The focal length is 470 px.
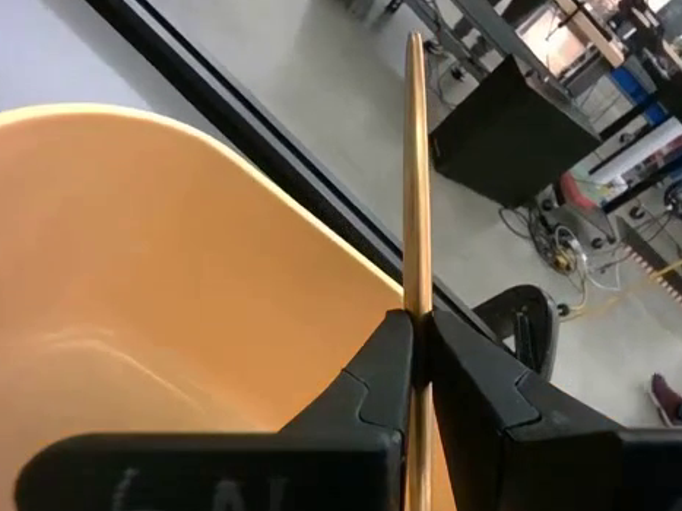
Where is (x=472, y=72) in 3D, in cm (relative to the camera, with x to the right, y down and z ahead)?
(77.0, -107.0, 269.8)

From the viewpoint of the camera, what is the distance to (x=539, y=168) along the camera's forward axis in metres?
2.274

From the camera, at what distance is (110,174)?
0.108 metres

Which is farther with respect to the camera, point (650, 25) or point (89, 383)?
point (650, 25)

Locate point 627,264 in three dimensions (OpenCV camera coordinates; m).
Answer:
(1.975, 0.065, 3.094)

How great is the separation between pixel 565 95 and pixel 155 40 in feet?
7.881

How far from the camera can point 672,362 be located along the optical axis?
107.01 inches

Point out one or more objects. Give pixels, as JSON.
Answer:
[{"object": "slim gold fork handle", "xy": [416, 170]}]

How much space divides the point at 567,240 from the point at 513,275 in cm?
71.1

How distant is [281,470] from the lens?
0.111 ft

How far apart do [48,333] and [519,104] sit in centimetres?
208.8

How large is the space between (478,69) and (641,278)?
187.2cm

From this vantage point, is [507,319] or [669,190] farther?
[669,190]

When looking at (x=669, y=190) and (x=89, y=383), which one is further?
(x=669, y=190)

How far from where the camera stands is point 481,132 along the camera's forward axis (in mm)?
2056

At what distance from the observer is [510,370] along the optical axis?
7.4 cm

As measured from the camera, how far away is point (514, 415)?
61 millimetres

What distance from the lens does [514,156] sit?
2.194 m
